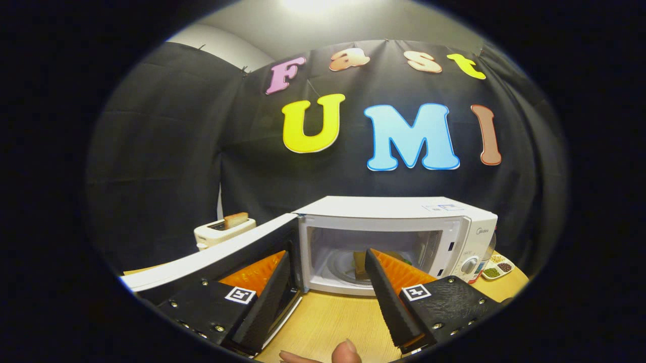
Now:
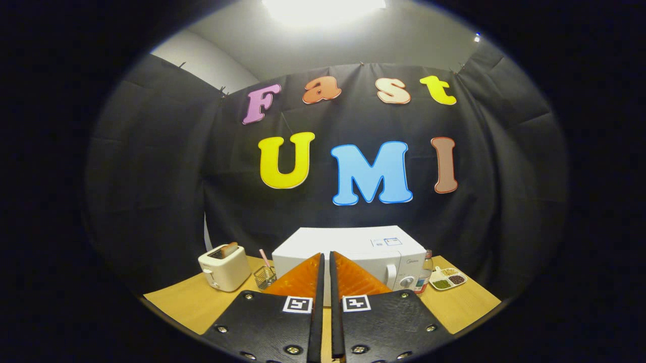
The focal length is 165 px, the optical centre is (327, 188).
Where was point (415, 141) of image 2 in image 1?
[454, 106]
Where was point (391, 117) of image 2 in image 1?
[425, 83]
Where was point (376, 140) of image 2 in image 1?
[413, 102]
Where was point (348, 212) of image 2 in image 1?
[386, 180]
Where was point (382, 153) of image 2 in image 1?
[422, 114]
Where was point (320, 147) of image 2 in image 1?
[351, 109]
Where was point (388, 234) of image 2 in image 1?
[441, 201]
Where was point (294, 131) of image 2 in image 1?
[322, 94]
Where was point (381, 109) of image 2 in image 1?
[414, 75]
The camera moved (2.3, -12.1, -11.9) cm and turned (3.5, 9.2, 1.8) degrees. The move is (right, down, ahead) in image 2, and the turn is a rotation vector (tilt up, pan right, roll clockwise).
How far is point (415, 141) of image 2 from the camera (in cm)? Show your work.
Same point in image 1: (454, 106)
Lens distortion: too large to triangulate
Depth: about 65.2 cm
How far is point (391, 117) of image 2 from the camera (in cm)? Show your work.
Same point in image 1: (425, 83)
Lens distortion: too large to triangulate
Depth: about 69.3 cm
